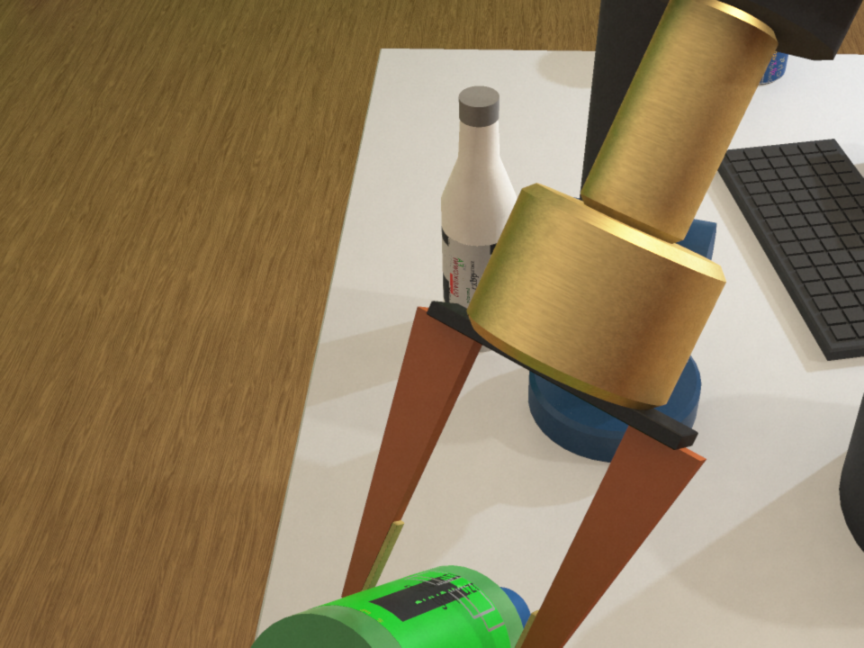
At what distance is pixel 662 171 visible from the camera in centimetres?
39.2

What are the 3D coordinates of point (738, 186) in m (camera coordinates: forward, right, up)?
(1.126, 0.299, 0.134)

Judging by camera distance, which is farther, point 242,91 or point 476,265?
point 242,91

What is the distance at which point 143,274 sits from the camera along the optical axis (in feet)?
8.412

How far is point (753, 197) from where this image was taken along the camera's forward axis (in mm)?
1107

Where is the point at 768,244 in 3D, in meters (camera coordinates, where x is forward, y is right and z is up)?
(1.060, 0.309, 0.073)

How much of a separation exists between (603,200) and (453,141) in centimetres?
83.7

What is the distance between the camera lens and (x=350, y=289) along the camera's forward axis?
1.047 metres

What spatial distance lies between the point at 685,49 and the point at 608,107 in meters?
0.362

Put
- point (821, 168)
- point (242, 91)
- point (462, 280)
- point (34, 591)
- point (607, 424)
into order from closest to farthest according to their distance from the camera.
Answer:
point (607, 424) → point (462, 280) → point (821, 168) → point (34, 591) → point (242, 91)

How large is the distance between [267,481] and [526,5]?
1.930 meters

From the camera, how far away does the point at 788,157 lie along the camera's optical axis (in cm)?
115.6

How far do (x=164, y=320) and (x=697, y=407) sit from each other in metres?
1.727

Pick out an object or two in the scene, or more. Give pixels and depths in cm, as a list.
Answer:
- keyboard (808,231): 106.5 cm

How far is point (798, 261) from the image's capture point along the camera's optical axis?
1.034 m

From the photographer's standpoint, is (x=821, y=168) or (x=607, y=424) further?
(x=821, y=168)

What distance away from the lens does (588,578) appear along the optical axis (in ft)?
1.357

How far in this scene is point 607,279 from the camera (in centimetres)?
37.9
